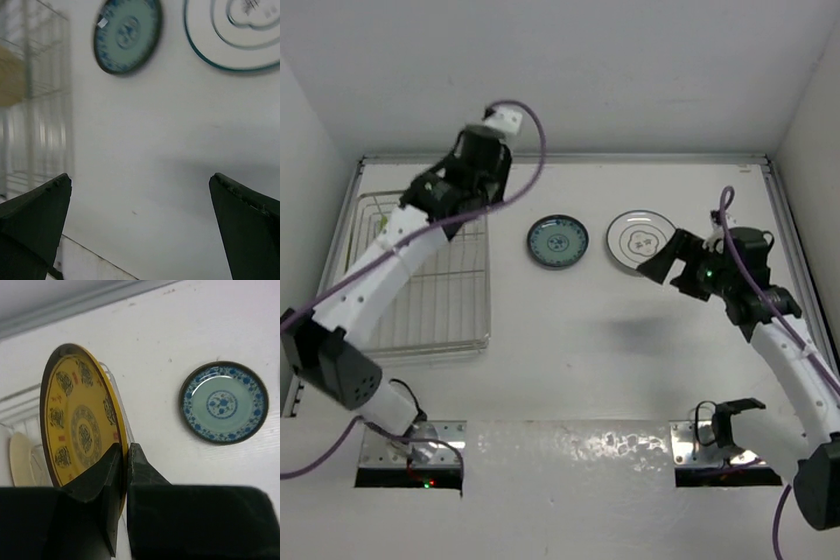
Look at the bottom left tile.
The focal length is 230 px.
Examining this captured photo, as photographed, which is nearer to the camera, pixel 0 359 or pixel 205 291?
pixel 205 291

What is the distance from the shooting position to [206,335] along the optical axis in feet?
1.461

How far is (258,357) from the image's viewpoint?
1.388 ft

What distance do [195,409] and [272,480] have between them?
0.177m

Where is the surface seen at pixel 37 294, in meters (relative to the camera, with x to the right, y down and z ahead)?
(-0.229, -0.279, 0.499)

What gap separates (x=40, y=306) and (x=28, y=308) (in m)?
0.028

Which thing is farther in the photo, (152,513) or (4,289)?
(4,289)

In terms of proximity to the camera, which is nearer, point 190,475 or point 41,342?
point 190,475

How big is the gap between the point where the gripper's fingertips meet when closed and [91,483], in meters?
0.068

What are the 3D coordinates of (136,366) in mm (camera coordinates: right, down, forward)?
(-9, -109, 462)

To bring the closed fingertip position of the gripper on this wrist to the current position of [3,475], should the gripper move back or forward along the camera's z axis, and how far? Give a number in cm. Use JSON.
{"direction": "forward", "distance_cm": 15.8}

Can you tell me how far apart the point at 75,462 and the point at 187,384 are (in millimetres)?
277

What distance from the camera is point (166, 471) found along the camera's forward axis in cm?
42.7

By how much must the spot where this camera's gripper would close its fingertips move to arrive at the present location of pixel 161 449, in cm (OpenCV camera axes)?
(5.2, 4.0, 28.4)

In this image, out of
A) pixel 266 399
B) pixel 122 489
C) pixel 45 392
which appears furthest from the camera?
pixel 266 399

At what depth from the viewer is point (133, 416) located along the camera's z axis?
1.477ft

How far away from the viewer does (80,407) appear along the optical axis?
194 mm

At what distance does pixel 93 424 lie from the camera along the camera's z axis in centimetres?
18.1

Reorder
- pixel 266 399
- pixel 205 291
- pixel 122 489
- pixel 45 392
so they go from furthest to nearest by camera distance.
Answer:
pixel 205 291 → pixel 266 399 → pixel 45 392 → pixel 122 489

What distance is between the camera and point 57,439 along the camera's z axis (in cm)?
22.6

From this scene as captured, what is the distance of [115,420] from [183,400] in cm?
29.4

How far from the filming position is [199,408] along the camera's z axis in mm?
420

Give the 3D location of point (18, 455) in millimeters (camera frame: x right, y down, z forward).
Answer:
(-190, 54, 347)

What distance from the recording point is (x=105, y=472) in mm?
94

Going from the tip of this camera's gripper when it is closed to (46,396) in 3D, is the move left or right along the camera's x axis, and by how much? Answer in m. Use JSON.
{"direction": "left", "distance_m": 0.082}

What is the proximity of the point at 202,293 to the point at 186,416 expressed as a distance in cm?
25.2

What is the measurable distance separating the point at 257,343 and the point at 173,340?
0.154 meters
